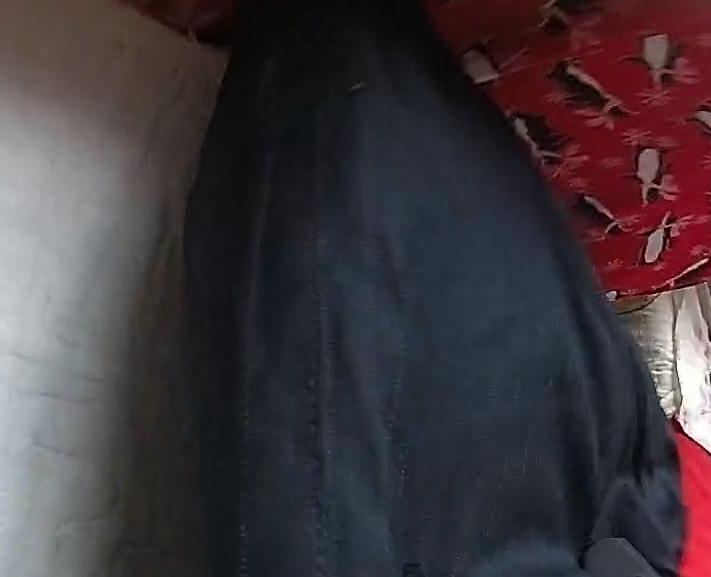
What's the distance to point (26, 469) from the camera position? 0.132 metres
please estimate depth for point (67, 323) 0.158 metres
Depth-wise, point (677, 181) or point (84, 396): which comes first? point (84, 396)
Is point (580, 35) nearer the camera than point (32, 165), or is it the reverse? point (32, 165)
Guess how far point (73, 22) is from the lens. 0.216 metres
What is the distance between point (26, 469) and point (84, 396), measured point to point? 0.027 metres
